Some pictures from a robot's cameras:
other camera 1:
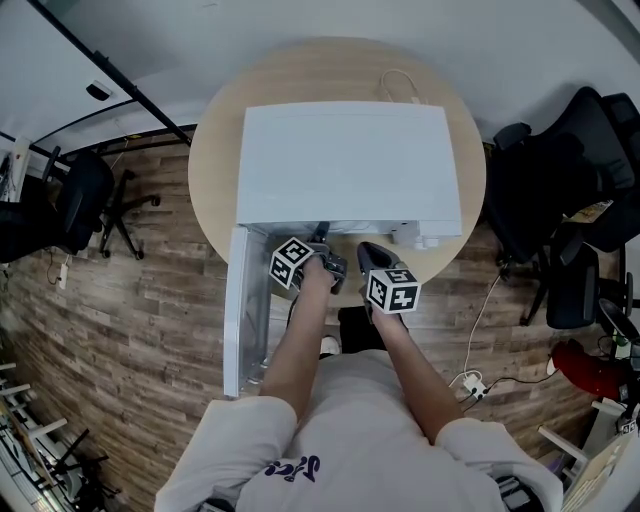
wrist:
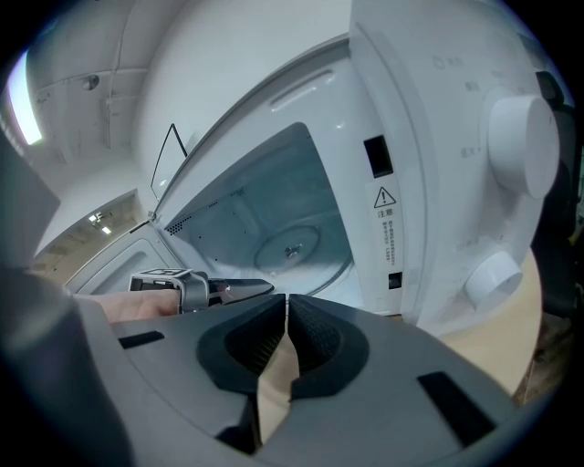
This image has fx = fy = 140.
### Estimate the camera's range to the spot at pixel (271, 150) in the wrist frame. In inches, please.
The spot at pixel (271, 150) in the wrist frame sits about 4 in away.

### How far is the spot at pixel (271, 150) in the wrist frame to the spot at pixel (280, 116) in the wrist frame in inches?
Around 1 in, point to point.

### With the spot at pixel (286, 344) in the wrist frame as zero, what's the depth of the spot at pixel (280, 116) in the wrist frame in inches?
Estimated -4 in.

